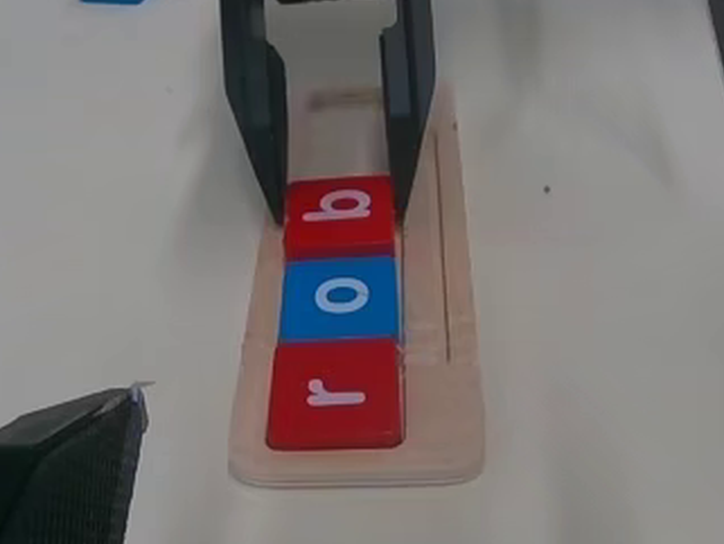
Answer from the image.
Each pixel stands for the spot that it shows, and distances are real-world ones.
The distance separating the point at (213,296) and the point at (280,260) is roughly 22 mm.
The point at (280,260) appears at a camera distance of 261 mm.
In the real scene, the point at (438,285) and the point at (140,378) are separated by 84 mm, point to point.
From the viewpoint of this photo, the point at (632,199) is 270 mm away.
The point at (140,378) appears at a camera distance of 233 mm.
Along the camera's viewing axis, the point at (438,285) is 247 mm out.
